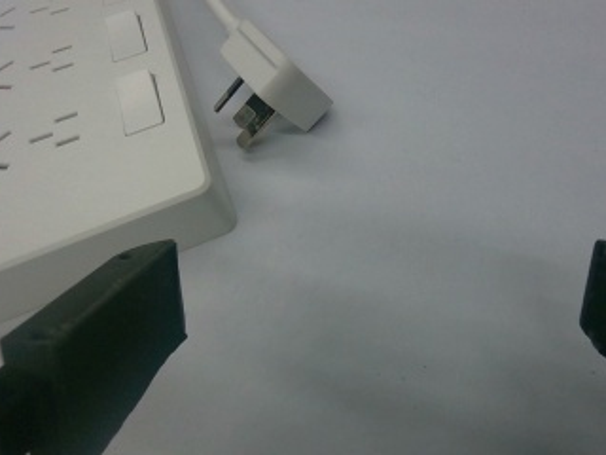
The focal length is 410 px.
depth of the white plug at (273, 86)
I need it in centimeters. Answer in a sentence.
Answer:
The range from the camera to the white plug at (273, 86) is 14.0 cm.
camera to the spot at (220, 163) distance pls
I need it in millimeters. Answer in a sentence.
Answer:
From the viewpoint of this photo, the spot at (220, 163) is 167 mm away.
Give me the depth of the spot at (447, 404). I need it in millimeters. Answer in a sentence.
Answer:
Along the camera's viewing axis, the spot at (447, 404) is 107 mm out.
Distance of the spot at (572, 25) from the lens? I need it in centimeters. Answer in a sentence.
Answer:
The spot at (572, 25) appears at a camera distance of 17.6 cm.
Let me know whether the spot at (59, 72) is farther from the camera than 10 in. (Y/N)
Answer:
N
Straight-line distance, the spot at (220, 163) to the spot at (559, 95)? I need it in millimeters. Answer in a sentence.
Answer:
The actual distance between the spot at (220, 163) and the spot at (559, 95) is close to 139 mm.
